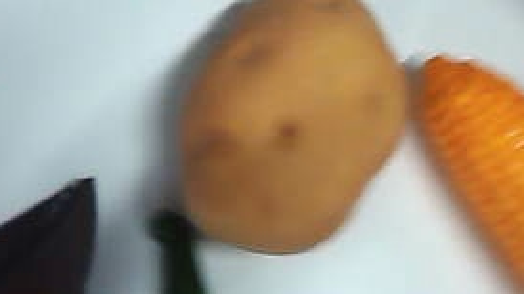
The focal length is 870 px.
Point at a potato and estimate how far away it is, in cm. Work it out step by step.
Pixel: (295, 113)
Edge pixels: (211, 234), (366, 9)
Apparent size = sqrt((366 - 211)^2 + (234 - 9)^2) = 273 px
Real size: about 8.8 cm
Distance = focal length * real size / apparent size = 870 * 8.8 / 273 = 28.0 cm
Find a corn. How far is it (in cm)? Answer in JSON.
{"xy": [502, 151], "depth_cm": 28.8}
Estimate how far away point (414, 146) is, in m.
0.32
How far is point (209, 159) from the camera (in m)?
0.25
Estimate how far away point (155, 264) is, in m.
0.29
